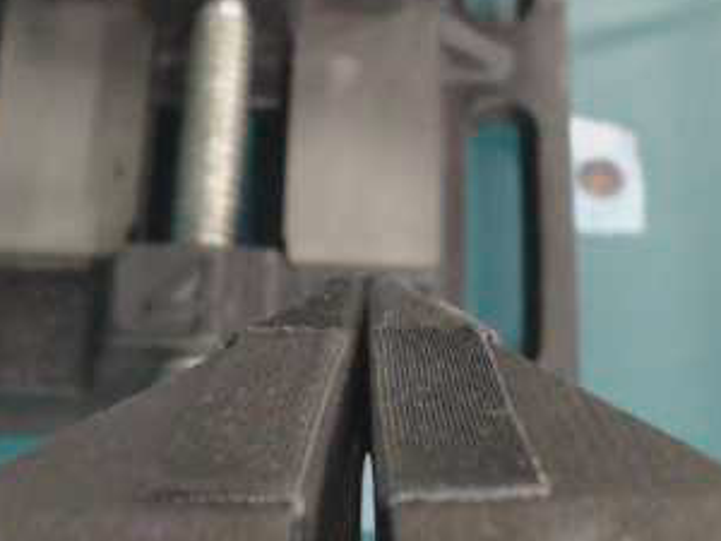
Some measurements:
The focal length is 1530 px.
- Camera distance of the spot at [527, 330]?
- Somewhere near 337 millimetres.
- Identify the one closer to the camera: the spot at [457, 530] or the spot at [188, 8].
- The spot at [457, 530], by the look of it.
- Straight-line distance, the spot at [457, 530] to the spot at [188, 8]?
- Looks like 257 millimetres.
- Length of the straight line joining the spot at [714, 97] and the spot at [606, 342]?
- Roughly 71 millimetres in a straight line.
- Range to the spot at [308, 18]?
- Roughly 337 millimetres from the viewpoint.
